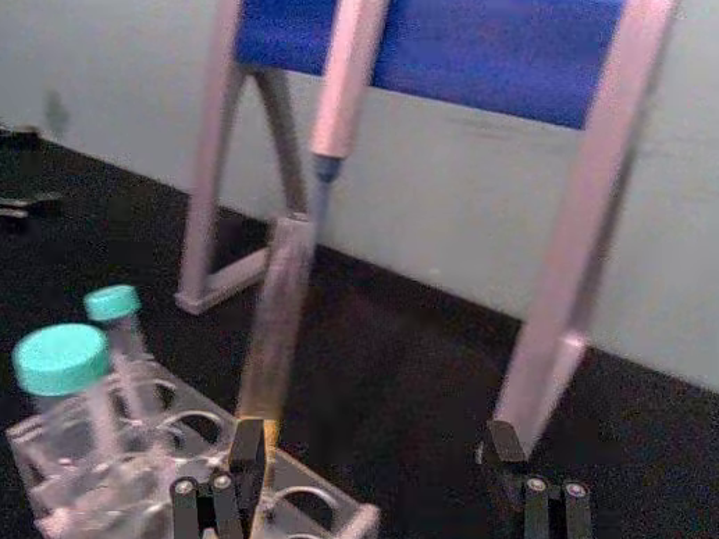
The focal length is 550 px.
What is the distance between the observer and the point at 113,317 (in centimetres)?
26.5

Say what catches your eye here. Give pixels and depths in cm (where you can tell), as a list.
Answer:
- tube [274,334]: 22.9 cm
- rack [327,520]

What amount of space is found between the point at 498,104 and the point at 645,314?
232mm

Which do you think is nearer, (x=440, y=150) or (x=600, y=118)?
(x=600, y=118)

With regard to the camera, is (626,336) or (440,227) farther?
(440,227)

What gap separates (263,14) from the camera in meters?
0.383

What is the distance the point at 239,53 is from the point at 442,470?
0.322m

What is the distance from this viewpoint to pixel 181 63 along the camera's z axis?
61.5 cm

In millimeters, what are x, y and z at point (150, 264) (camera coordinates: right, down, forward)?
(-204, -5, 532)

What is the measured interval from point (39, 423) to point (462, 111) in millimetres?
370

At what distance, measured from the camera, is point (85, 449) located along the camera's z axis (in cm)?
24.4

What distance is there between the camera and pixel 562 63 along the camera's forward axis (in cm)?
28.4

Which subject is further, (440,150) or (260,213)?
(260,213)

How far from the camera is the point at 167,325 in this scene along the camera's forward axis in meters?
0.448

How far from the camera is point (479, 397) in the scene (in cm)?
39.9

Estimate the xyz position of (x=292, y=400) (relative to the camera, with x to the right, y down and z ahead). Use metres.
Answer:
(-0.047, 0.092, 0.385)

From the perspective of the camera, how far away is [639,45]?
260 millimetres

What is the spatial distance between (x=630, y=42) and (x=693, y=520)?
0.271 metres
